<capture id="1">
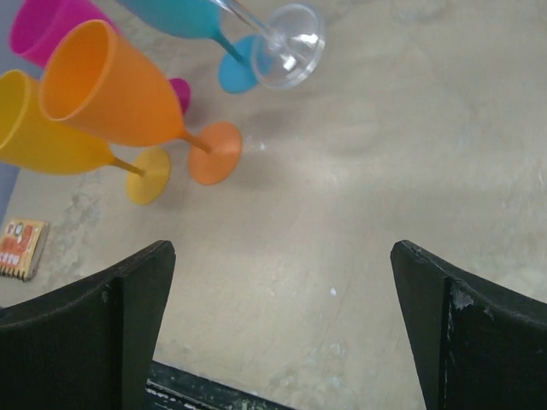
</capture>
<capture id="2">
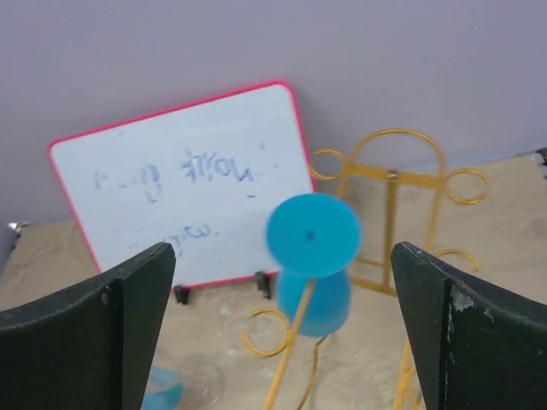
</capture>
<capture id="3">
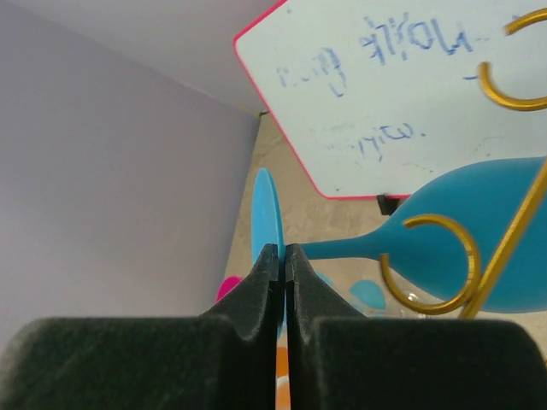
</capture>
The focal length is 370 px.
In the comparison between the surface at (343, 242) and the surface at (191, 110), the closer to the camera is the surface at (343, 242).
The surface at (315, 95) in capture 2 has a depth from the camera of 56cm.
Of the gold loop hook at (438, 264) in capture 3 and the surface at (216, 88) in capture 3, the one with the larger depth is the surface at (216, 88) in capture 3.
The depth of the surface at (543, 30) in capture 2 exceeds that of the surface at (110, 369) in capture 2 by 37cm.
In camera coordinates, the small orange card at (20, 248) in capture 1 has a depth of 55cm.
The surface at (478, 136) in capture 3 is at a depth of 38cm.
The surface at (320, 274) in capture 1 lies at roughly 31cm from the camera.
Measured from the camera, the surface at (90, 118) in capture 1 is 27cm away.
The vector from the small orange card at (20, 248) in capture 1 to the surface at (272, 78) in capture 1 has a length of 45cm.
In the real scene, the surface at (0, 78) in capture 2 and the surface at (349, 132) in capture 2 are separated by 54cm, point to point.
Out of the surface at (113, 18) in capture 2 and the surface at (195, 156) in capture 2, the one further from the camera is the surface at (195, 156) in capture 2.
